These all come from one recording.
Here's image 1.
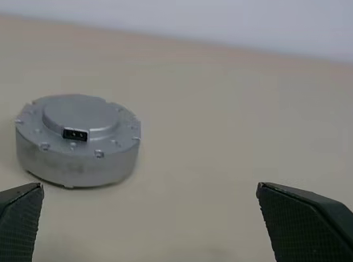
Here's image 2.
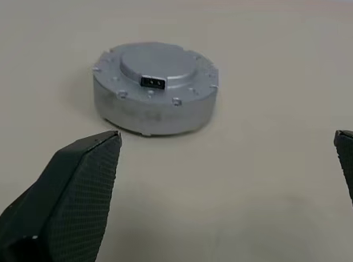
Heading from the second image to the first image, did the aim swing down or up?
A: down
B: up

B

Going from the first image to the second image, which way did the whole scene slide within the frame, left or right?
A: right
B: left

A

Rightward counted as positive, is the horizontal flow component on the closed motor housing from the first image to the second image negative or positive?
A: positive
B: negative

A

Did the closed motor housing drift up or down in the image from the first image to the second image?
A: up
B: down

A

